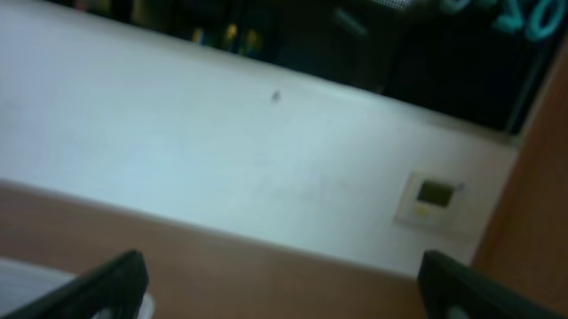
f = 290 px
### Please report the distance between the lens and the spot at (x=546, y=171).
about 23.9 inches

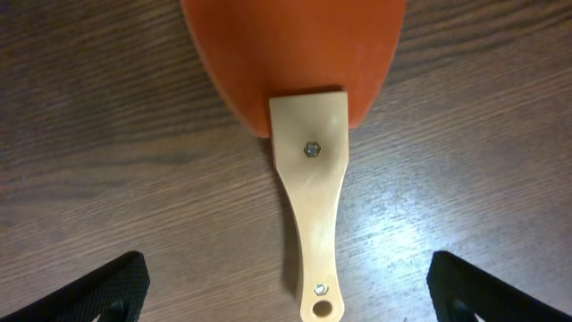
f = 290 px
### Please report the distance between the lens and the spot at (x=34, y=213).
about 5.7 inches

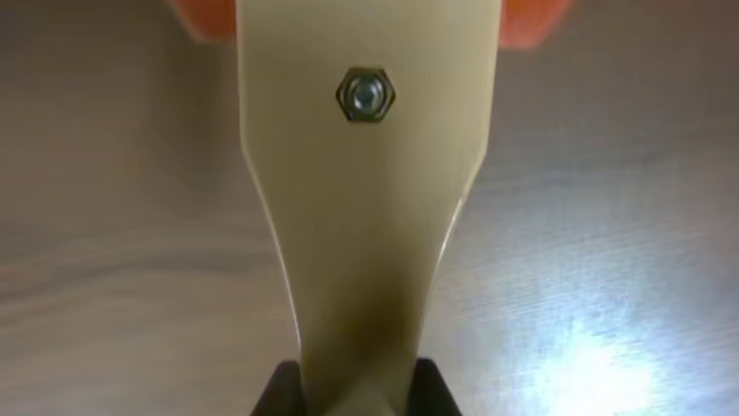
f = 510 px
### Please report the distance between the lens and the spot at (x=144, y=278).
about 7.4 inches

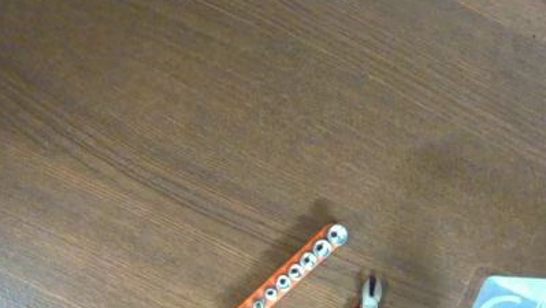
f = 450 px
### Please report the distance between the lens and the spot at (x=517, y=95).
about 15.9 inches

